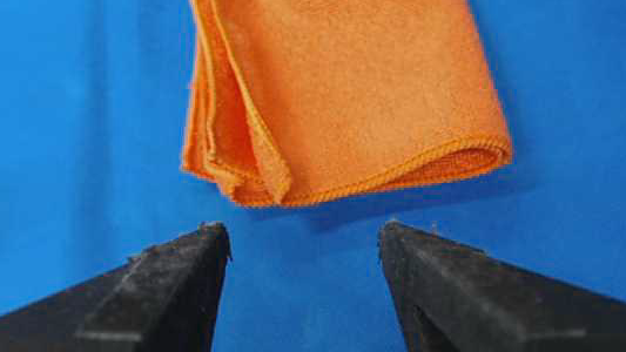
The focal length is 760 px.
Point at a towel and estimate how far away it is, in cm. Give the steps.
Pixel: (341, 83)
Opposite edges: (192, 90), (487, 65)
Apparent span = sqrt((487 - 192)**2 + (90 - 65)**2) = 296 px
Real span ~ 14.3 cm
Distance from the camera = focal length * real span / apparent span = 760 * 14.3 / 296 = 36.7 cm
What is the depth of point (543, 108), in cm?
35.8
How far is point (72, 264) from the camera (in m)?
0.34
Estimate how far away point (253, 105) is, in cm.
34.7
